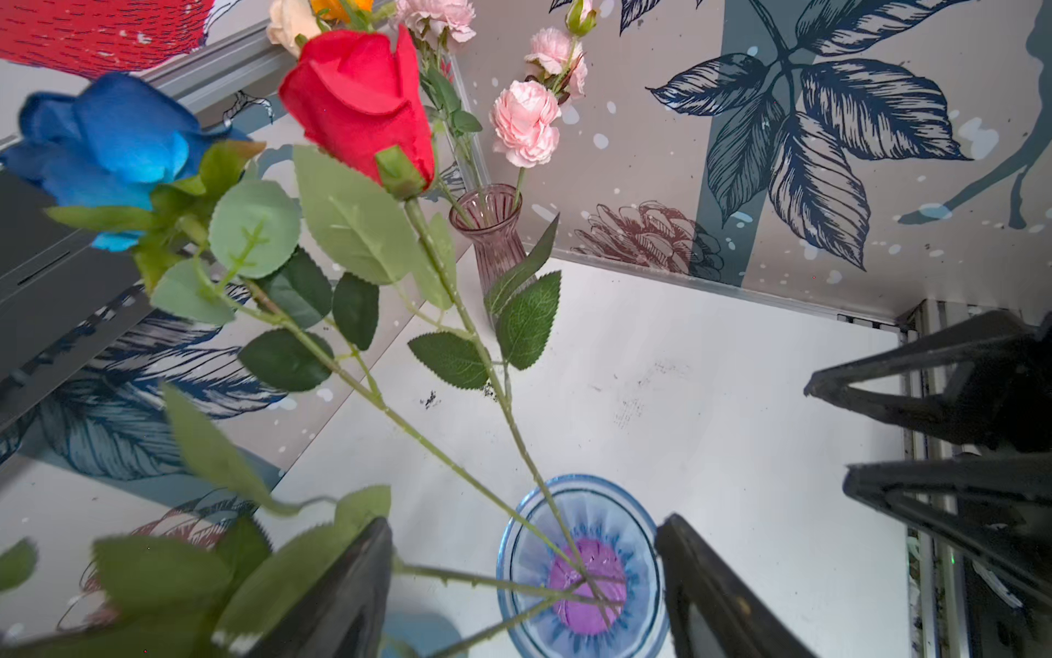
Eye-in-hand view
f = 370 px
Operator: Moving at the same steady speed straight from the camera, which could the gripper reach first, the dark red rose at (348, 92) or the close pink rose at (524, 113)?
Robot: the dark red rose
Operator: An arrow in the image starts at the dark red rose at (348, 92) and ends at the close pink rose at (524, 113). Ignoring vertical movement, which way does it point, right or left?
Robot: right
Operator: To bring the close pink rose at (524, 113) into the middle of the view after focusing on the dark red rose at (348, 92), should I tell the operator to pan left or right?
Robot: right
